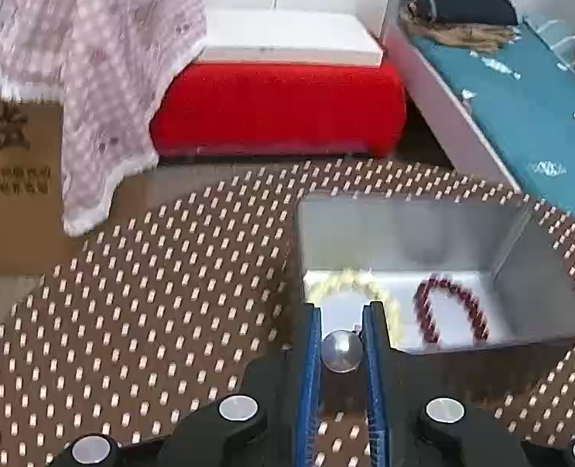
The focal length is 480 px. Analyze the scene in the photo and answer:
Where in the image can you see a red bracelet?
[452,307]

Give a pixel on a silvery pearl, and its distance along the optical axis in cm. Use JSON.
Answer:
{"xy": [341, 349], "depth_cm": 12.5}

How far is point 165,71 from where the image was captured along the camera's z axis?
1.109 meters

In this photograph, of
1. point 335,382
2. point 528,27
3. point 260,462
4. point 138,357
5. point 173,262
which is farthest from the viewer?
point 528,27

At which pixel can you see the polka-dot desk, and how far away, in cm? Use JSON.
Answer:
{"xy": [158, 330], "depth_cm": 26.1}

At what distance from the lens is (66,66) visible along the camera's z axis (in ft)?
2.183

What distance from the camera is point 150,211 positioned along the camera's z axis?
0.325 metres

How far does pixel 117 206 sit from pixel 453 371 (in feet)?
3.111

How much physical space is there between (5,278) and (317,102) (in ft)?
3.214

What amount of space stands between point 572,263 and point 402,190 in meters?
0.149

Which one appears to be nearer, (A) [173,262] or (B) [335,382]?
(B) [335,382]

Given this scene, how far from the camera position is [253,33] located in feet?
4.226

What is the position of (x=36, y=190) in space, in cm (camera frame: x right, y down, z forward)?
(-53.5, -8.2, 91.7)

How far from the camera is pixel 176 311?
27.1cm

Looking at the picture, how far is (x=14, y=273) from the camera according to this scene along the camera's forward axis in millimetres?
1090

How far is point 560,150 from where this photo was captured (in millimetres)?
979

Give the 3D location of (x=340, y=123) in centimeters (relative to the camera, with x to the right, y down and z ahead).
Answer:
(15.5, -32.3, 138.3)

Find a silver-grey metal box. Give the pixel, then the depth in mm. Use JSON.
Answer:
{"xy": [537, 276], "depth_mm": 250}

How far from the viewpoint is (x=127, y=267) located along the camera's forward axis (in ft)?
0.949

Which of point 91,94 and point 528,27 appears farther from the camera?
point 528,27

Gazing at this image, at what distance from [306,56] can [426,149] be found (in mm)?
595
